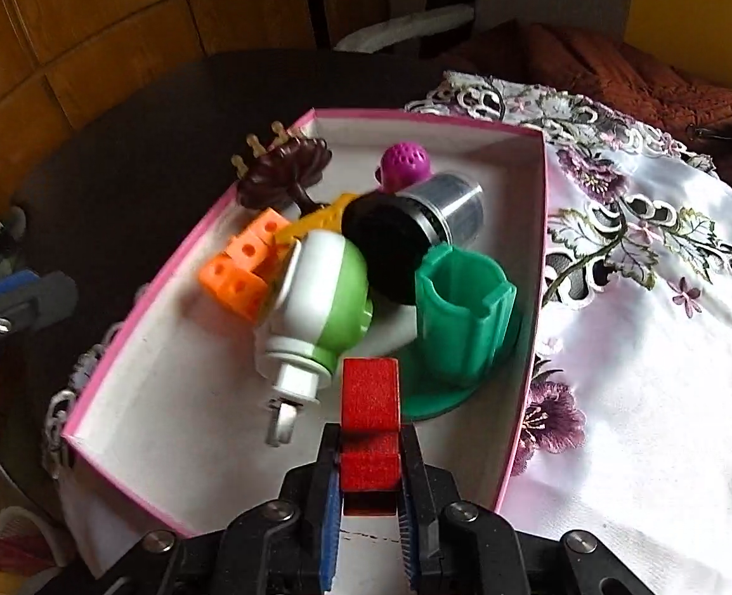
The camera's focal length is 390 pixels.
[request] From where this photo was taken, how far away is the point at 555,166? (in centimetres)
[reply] 26.0
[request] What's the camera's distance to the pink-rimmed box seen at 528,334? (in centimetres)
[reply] 15.0
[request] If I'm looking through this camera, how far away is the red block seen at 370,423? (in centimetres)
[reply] 10.0
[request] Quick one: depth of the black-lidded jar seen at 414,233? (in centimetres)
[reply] 16.6
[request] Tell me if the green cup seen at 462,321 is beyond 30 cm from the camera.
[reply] No
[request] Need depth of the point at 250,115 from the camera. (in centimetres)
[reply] 39.2
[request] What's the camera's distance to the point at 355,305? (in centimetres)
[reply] 15.6
